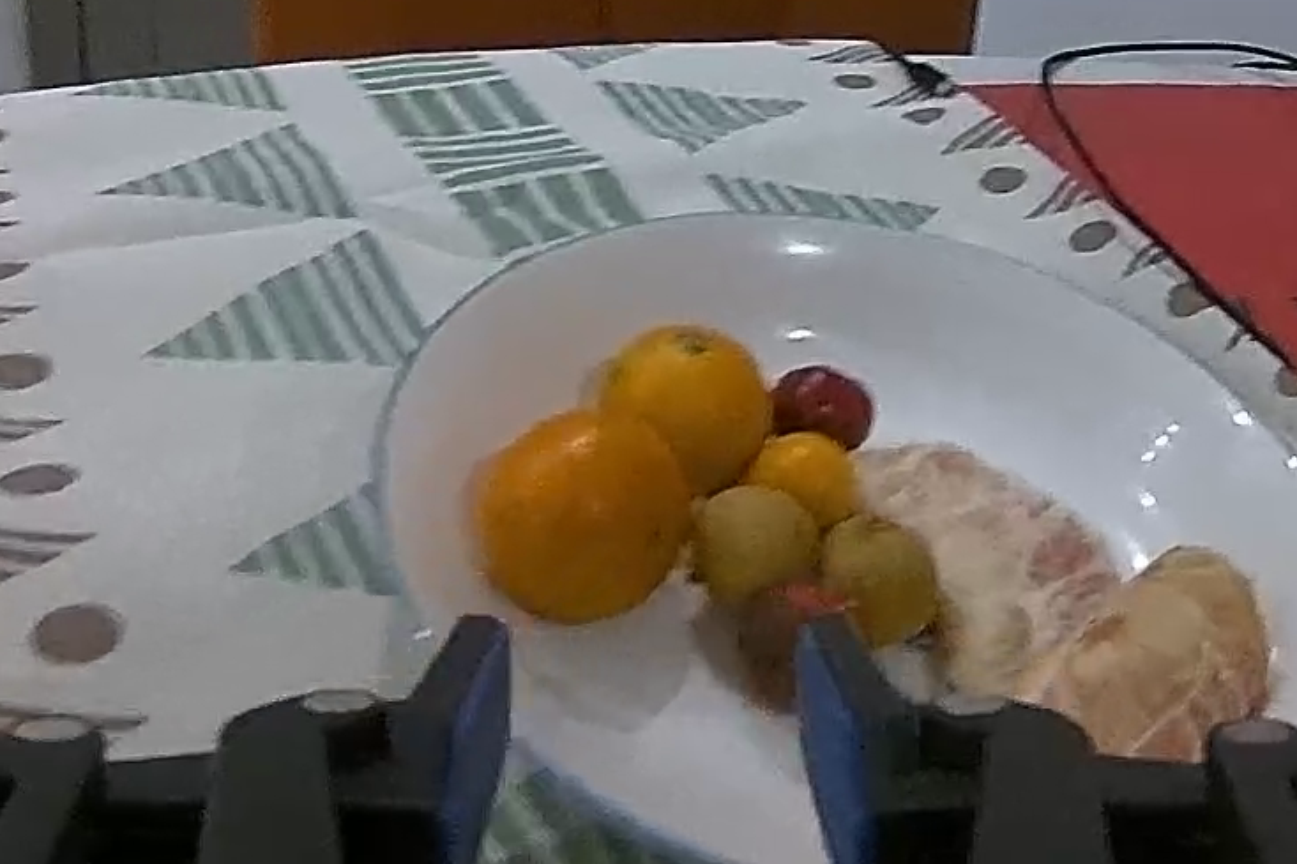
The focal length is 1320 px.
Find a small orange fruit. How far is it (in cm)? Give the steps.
Pixel: (582, 506)
Edge pixels: (478, 532), (689, 499)
Span in the image = sqrt((689 - 478)^2 + (532 - 499)^2) = 214 px
Physical span ≈ 4.2 cm
Distance = focal length * physical span / span in the image = 1320 * 4.2 / 214 = 25.9 cm
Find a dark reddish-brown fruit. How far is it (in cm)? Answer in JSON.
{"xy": [827, 401], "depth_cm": 30.0}
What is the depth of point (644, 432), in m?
0.257
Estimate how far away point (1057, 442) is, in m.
0.313
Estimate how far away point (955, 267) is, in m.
0.335
